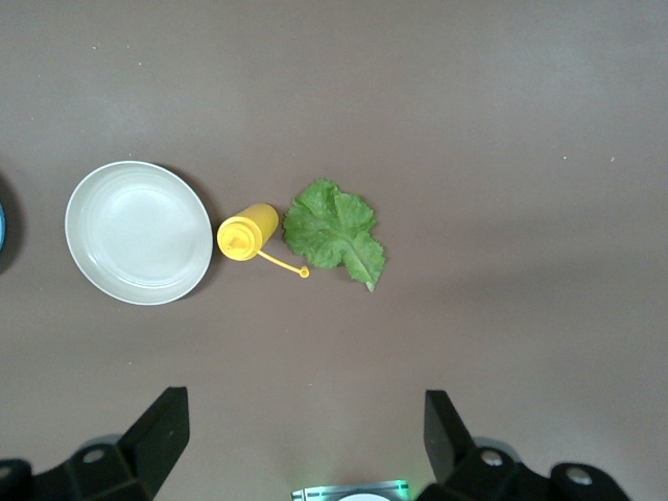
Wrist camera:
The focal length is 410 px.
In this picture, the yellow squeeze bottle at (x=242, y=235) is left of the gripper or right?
Pretty sure it's left.
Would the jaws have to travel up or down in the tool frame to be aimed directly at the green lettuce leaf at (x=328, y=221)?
Move the gripper up.
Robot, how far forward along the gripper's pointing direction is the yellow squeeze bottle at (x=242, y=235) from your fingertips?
10.0 inches ahead.
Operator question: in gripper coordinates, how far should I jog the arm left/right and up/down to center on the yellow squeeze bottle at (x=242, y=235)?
Go 3.2 inches left and 1.9 inches up.
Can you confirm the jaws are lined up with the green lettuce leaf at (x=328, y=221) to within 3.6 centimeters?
no
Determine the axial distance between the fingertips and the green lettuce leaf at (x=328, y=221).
15.4 inches.
